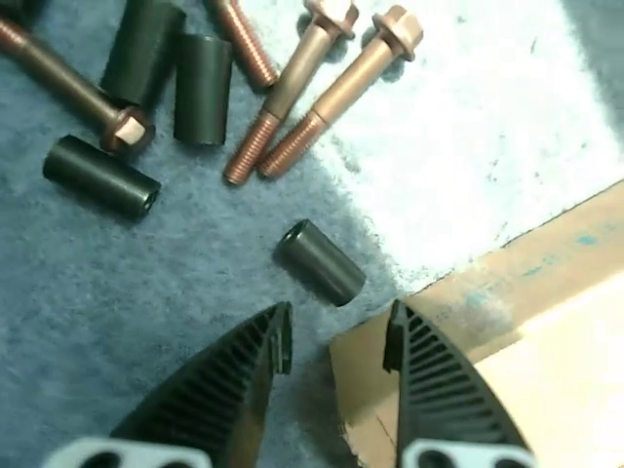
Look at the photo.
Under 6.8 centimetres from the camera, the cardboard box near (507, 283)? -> no
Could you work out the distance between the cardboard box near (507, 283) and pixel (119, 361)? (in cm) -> roughly 15.7 centimetres
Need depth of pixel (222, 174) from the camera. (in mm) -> roughly 166 millimetres
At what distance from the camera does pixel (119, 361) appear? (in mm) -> roughly 183 millimetres
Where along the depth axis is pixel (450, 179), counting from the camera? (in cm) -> roughly 17.8 centimetres
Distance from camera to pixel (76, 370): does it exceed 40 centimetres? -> no
